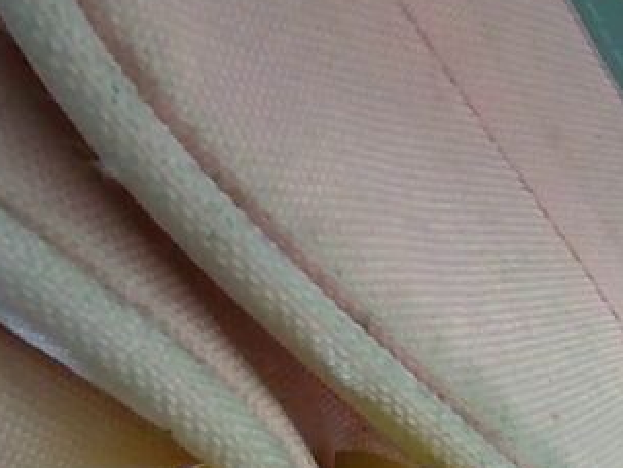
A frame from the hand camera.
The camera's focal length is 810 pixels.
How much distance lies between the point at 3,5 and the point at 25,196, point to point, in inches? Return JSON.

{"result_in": 0.7}

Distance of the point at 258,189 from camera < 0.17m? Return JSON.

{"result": true}

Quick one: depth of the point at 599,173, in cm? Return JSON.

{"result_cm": 13.6}

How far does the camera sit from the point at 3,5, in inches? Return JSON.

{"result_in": 2.9}

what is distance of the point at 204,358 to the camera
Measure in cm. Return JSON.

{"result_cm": 8.3}

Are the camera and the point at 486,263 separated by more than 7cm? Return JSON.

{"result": true}

